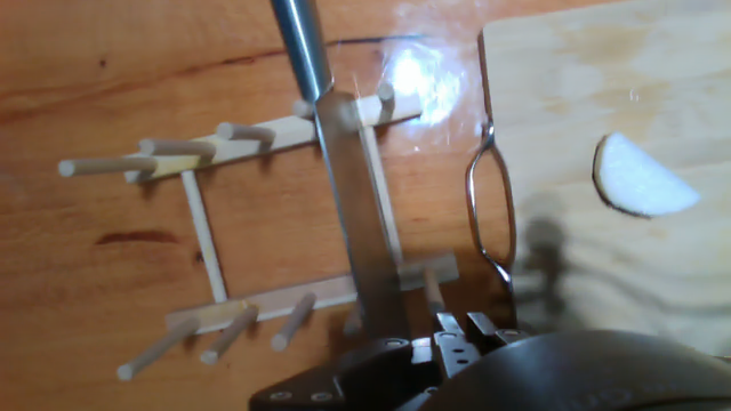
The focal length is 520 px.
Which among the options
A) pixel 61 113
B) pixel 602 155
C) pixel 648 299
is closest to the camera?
pixel 602 155

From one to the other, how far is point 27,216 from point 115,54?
0.139 metres

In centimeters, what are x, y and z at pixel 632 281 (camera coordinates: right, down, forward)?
(17.6, 5.0, 35.2)

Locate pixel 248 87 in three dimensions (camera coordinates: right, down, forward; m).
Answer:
(-0.089, -0.087, 0.372)

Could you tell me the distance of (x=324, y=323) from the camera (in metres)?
0.384

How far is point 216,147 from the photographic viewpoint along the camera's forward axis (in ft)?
1.177

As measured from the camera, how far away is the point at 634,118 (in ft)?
1.128

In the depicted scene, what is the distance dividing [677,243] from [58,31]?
0.458 metres

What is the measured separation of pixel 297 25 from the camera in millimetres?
266

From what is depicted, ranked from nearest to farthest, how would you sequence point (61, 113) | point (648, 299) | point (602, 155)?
point (602, 155)
point (648, 299)
point (61, 113)

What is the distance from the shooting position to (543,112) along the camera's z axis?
34.7 centimetres

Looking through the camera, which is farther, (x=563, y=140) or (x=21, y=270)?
(x=21, y=270)

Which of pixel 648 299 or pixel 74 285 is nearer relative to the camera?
pixel 648 299

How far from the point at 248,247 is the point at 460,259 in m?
0.156

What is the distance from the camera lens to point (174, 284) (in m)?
0.388

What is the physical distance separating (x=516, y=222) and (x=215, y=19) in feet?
0.836

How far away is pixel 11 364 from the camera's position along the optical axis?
40.1 centimetres

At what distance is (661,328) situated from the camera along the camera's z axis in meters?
0.353

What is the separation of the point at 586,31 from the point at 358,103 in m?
0.158

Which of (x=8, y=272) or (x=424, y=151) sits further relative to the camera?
(x=8, y=272)

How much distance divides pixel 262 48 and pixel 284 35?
107 millimetres

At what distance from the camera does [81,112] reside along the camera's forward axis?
0.379 m

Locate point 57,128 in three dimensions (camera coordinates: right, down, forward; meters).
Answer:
(-0.232, -0.058, 0.381)
